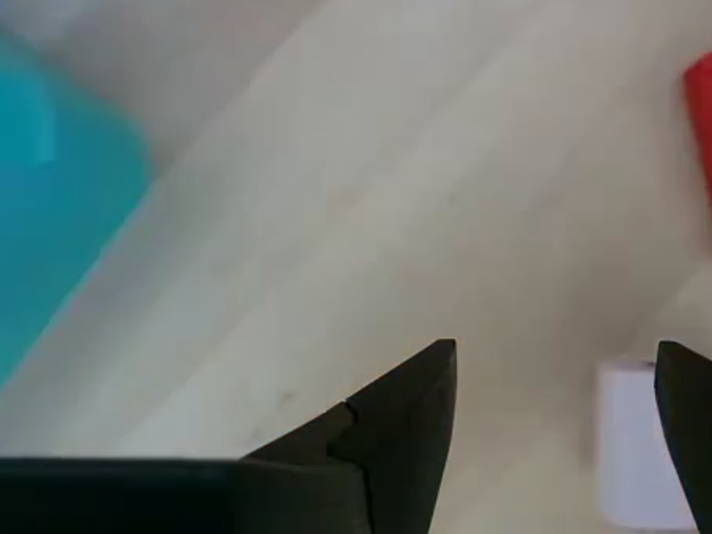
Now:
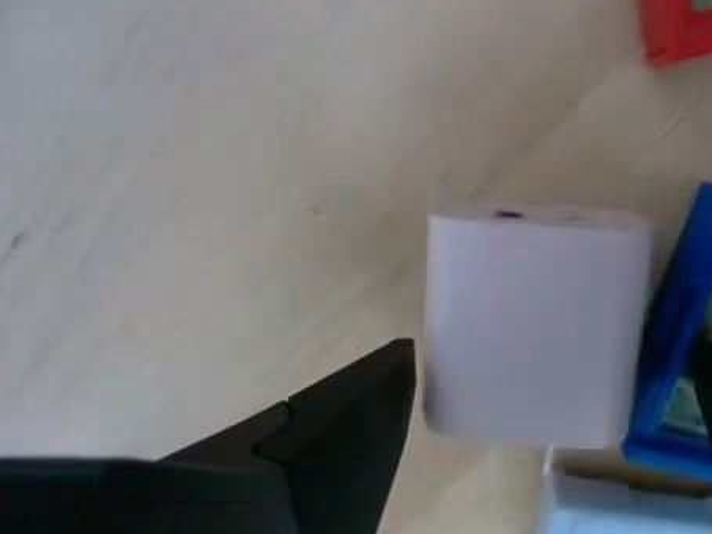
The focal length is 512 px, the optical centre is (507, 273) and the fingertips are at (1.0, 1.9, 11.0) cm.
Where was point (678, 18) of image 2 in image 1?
out of view
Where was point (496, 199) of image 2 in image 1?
[632, 351]
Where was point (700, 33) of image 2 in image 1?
out of view
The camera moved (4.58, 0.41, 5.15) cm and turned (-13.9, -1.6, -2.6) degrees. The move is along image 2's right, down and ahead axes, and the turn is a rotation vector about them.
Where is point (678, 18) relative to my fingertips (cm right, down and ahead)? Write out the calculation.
In image 1: out of view, so can't triangulate
Estimated depth ≈ 9.3 cm
Right of the camera = (x − centre x) × depth / focal length = (678 − 507) × 9.3 / 512 = 3.1 cm
Down from the camera = (y − centre y) × depth / focal length = (18 − 273) × 9.3 / 512 = -4.6 cm
From the fingertips = (right, down, depth) − fingertips = (3.1, -4.6, 9.3) − (1.0, 1.9, 11.0) = (2.1, -6.5, -1.7) cm
Between the fingers? no
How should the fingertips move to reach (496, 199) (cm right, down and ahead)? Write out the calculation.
In image 1: (632, 351)
Lens distortion: small
Without the rotation = (632, 351) rotated by (13.9, 1.6, 2.6) degrees = (645, 232)
Disparity in x = 645 − 496 = 149 px
Pixels from centre = 645 − 507 = 138 px
Depth = (focal length × move right − pixels from centre × move ahead) / disparity = (512 × 4.58 − 138 × 5.15) / 149 = (2344.96 − 710.7) / 149 = 1634.26 / 149 = 11.0 cm
Right of the camera = (x − centre x) × depth / focal length = (496 − 507) × 11.0 / 512 = -0.2 cm
Down from the camera = (y − centre y) × depth / focal length = (199 − 273) × 11.0 / 512 = -1.6 cm
From the fingertips = (right, down, depth) − fingertips = (-0.2, -1.6, 11.0) − (1.0, 1.9, 11.0) = (-1.2, -3.5, 0.0) cm
Between the fingers? no
